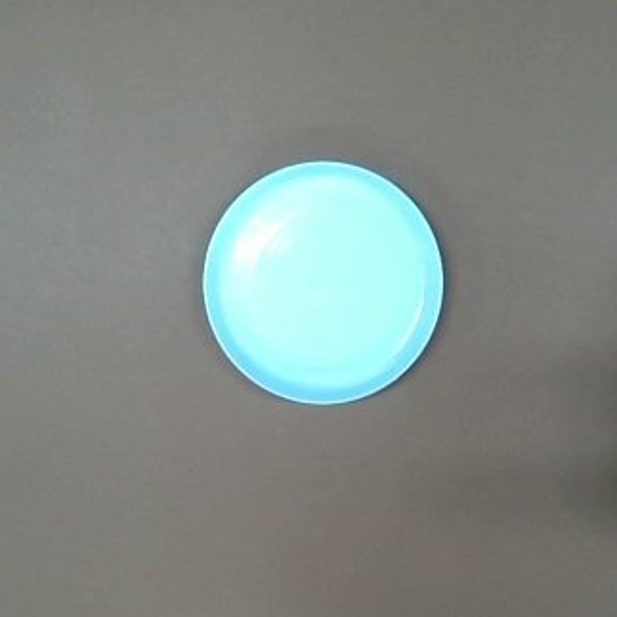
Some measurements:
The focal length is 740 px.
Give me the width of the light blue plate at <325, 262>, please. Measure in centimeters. Approximately 18.4 cm.
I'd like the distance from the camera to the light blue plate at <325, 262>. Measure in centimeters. 58.0 cm, roughly.
